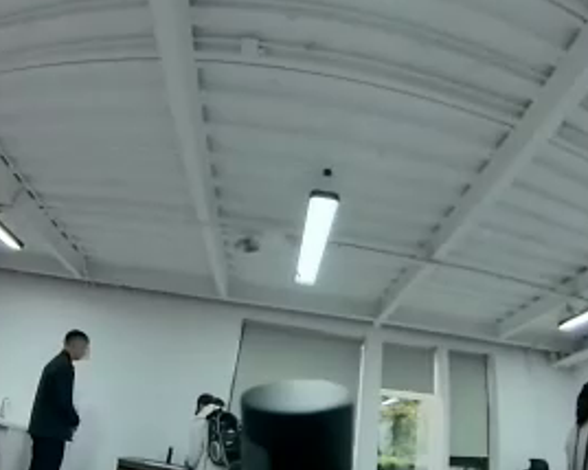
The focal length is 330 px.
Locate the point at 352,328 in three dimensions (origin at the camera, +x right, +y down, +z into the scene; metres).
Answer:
(0.721, 1.135, 3.939)

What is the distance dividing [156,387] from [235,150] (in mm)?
2664

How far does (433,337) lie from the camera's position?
396.8 centimetres

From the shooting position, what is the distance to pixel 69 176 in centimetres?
260.8

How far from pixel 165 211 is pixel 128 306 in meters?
1.608

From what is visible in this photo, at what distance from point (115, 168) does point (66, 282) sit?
7.580 feet

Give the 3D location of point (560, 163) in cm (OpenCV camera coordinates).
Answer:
(171.4, -55.4, 187.1)

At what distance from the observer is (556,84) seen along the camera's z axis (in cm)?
142.6

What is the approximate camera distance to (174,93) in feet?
5.723

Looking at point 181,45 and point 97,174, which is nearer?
point 181,45

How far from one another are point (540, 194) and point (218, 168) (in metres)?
2.311

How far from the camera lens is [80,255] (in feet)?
12.093

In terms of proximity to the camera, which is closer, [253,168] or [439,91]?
[439,91]

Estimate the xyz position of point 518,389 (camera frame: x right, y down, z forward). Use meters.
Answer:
(3.013, 1.908, 3.538)

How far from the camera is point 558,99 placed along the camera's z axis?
140.3cm

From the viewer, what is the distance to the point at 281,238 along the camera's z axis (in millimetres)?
2657

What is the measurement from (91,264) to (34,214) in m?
1.093

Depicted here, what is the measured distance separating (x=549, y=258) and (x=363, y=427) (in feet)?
8.619

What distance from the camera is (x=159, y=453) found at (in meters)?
2.842

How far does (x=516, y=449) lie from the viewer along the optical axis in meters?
3.065

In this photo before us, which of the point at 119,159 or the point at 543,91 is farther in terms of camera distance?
the point at 119,159

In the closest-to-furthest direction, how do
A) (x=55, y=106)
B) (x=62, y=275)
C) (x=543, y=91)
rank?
(x=543, y=91)
(x=55, y=106)
(x=62, y=275)

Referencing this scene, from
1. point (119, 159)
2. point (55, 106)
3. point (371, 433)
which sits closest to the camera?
point (55, 106)
